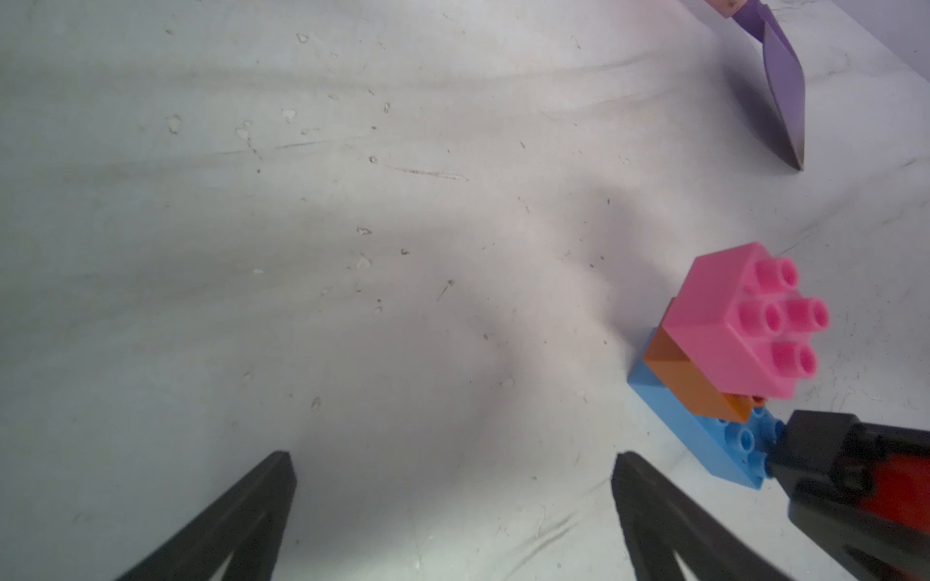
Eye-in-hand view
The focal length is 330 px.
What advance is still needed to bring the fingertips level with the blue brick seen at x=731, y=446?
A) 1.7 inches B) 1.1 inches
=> B
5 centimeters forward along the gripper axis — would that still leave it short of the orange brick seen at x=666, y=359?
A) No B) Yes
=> A
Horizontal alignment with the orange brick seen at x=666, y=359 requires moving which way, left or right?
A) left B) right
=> B
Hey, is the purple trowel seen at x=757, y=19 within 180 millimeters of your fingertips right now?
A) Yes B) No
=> B
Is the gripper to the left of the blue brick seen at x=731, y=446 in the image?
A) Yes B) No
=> A
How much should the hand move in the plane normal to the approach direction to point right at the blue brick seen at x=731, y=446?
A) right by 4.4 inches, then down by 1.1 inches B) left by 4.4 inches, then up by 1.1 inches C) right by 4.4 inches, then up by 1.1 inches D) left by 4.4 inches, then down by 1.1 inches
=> A
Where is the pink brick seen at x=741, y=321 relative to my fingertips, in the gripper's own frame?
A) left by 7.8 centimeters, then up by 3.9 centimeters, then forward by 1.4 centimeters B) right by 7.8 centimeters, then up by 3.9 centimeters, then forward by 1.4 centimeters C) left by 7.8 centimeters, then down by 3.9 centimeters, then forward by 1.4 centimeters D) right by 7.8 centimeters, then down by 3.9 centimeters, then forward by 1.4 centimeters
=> B
